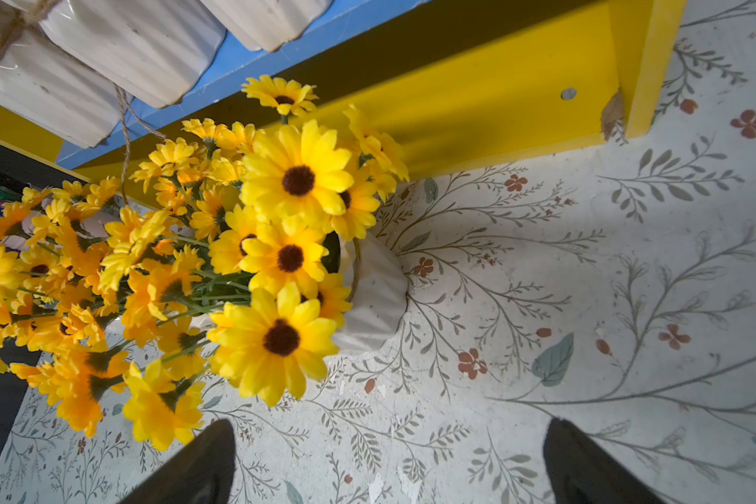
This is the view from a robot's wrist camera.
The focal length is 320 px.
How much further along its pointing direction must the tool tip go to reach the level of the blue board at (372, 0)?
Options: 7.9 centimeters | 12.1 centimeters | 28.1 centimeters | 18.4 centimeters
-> 12.1 centimeters
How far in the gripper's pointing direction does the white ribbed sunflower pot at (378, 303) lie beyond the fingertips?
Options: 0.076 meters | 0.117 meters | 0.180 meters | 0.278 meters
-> 0.117 meters
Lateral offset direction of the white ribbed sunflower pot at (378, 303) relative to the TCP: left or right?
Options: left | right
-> left
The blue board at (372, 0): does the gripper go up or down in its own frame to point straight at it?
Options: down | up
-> up
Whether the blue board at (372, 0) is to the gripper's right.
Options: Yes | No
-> No
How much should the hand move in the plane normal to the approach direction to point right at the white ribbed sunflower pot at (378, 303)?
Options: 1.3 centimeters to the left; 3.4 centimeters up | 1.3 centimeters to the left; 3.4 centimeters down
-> 1.3 centimeters to the left; 3.4 centimeters down
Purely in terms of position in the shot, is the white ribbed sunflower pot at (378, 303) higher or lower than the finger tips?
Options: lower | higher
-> higher
